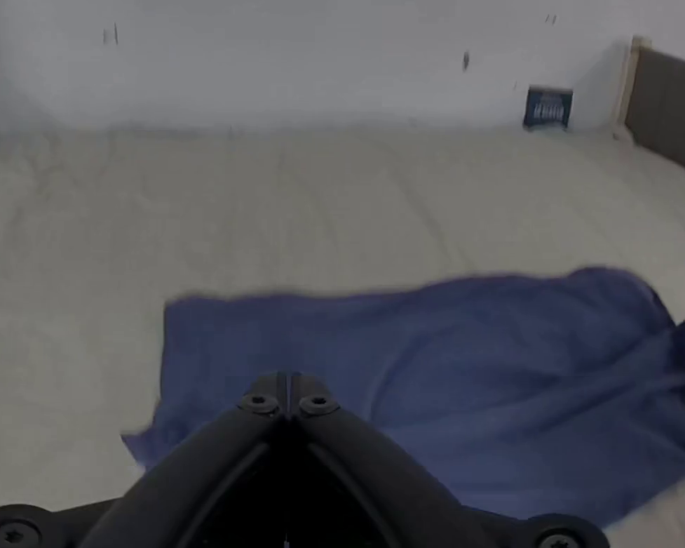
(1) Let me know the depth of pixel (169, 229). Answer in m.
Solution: Approximately 0.538 m.
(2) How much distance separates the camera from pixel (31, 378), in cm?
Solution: Approximately 31.3 cm.
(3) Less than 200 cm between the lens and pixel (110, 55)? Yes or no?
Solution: Yes.
